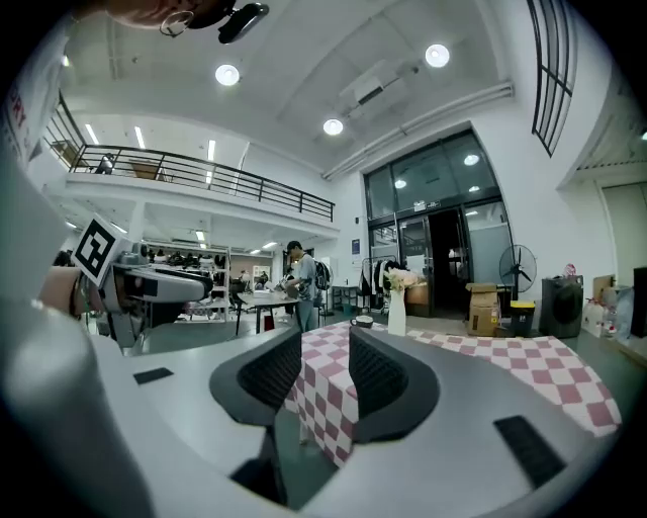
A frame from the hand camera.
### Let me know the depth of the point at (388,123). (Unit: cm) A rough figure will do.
313

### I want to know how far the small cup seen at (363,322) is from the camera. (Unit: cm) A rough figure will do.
76

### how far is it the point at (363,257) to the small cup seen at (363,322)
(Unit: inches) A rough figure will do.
129

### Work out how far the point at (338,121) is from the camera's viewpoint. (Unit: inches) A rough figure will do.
118

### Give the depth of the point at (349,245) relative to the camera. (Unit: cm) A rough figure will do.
432

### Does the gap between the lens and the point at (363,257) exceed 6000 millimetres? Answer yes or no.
no

